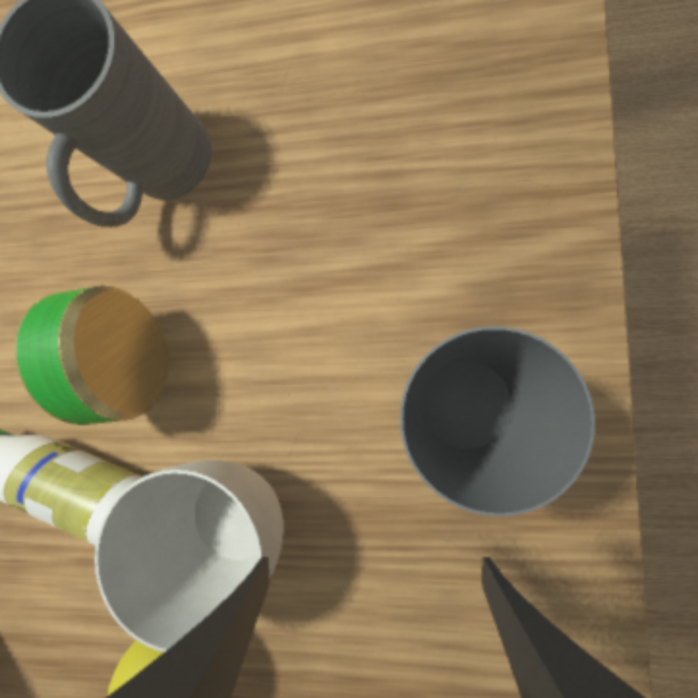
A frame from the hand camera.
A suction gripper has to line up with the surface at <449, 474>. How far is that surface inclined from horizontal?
84 degrees
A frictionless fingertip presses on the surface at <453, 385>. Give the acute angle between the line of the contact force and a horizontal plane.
90 degrees
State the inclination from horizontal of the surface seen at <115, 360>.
90 degrees
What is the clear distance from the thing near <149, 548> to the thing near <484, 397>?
9.1 centimeters
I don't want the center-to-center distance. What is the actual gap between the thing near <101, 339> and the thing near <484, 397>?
17.0 centimeters
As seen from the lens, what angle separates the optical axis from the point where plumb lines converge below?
11 degrees
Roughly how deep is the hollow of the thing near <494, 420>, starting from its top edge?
9.0 centimeters
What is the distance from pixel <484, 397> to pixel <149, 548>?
23.5 centimeters
